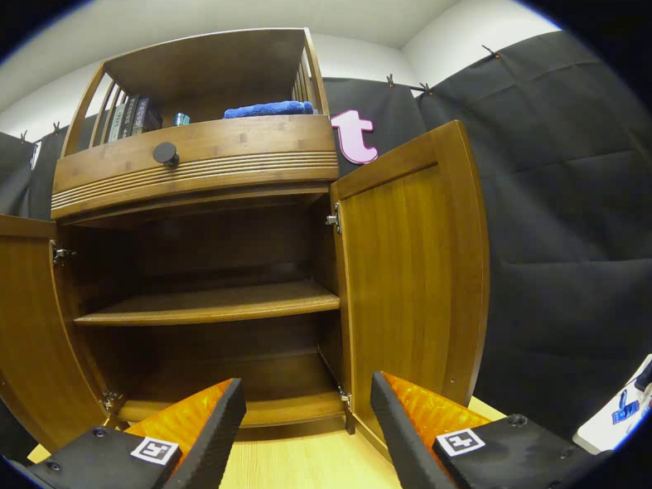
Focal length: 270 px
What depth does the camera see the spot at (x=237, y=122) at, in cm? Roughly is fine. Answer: About 41cm from the camera.
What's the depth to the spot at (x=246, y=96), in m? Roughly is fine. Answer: The spot at (x=246, y=96) sits about 0.75m away.
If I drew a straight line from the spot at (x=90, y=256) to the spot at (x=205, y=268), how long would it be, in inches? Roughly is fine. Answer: About 14in.
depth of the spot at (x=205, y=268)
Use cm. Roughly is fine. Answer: Approximately 73cm.
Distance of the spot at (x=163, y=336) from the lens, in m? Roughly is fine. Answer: Estimated at 0.71m.
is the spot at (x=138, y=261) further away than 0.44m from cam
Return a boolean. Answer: true
